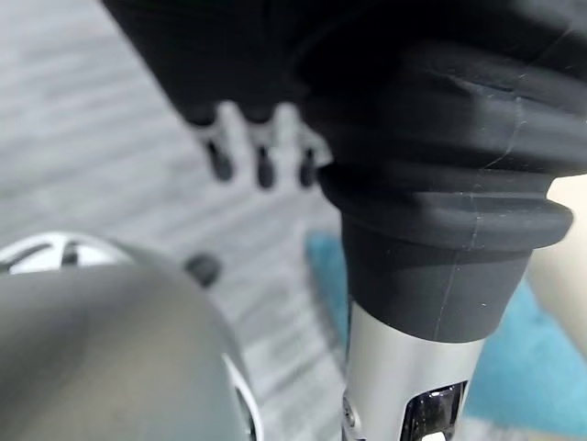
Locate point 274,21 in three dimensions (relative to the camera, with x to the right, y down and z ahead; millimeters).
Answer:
(-6, -47, 63)

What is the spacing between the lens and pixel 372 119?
6.5cm

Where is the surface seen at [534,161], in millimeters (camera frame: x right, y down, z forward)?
(51, -17, 63)

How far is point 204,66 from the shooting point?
77 millimetres

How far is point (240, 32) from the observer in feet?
0.219

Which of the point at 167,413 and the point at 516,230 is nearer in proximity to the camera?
the point at 516,230

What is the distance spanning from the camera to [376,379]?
102mm

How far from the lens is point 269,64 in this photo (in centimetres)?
7.5

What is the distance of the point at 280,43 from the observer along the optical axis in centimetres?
6.8

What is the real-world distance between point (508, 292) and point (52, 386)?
0.163 meters

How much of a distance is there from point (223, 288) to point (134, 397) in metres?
0.403

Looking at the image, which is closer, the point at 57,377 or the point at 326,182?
the point at 326,182

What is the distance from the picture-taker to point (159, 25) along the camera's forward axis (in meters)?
0.066

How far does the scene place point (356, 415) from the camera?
11.9 cm

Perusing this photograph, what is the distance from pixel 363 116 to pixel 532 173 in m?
0.041

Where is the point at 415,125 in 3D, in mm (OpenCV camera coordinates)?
(24, -23, 60)

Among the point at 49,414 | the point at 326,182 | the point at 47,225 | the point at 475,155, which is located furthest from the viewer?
the point at 47,225

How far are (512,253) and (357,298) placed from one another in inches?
1.76

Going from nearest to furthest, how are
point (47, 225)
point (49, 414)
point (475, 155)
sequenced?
point (475, 155) < point (49, 414) < point (47, 225)

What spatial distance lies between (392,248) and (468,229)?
0.061ft

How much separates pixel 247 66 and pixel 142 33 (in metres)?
0.025

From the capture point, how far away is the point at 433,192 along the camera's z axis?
68mm

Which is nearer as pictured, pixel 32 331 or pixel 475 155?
pixel 475 155
